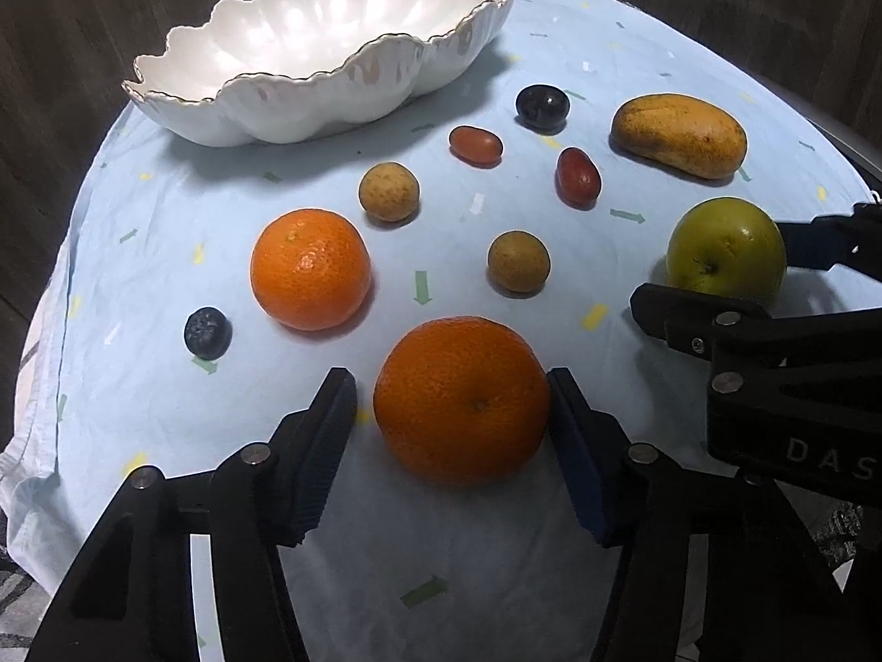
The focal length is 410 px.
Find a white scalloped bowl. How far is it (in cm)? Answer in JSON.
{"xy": [326, 53], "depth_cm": 29.8}
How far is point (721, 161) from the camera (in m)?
0.163
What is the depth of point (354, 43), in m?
0.306
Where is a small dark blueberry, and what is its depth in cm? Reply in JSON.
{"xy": [208, 331], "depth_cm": 13.8}
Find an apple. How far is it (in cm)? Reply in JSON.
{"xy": [725, 248], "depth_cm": 10.8}
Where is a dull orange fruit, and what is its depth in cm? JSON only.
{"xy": [461, 396], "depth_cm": 9.2}
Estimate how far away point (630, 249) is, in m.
0.158
